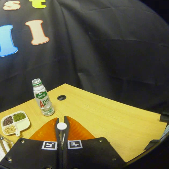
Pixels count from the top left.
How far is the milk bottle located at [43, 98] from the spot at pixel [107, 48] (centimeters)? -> Close to 66.1 centimeters.
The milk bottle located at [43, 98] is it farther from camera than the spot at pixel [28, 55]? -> nope
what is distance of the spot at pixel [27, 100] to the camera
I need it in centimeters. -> 59.0 centimeters from the camera.
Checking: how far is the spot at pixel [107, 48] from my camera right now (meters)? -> Looks like 0.678 meters.
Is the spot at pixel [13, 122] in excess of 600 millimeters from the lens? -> nope
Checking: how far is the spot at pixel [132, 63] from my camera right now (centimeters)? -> That's 61.6 centimeters.
